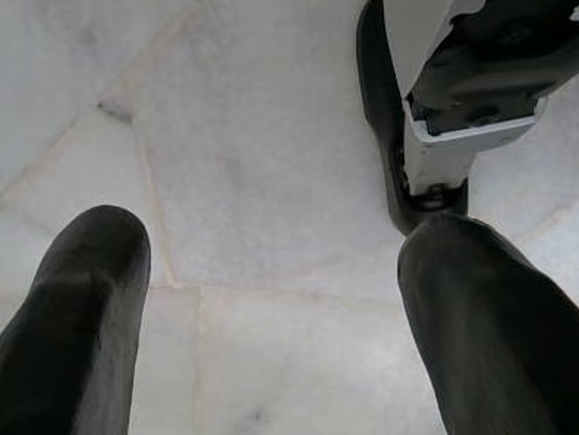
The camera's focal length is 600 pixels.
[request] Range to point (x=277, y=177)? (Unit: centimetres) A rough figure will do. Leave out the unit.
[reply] 53
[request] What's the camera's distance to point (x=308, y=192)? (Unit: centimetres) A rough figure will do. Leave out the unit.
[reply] 53
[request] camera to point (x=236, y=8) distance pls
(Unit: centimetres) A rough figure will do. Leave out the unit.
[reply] 49
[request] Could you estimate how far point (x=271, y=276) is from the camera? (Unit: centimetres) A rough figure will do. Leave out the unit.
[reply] 55
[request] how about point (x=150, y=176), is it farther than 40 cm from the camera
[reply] Yep.
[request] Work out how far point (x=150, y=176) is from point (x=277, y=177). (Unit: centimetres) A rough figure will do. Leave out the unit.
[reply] 11
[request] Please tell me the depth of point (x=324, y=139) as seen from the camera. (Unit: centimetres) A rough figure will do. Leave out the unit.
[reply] 52
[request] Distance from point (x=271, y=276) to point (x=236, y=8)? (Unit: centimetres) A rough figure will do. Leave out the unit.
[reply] 24
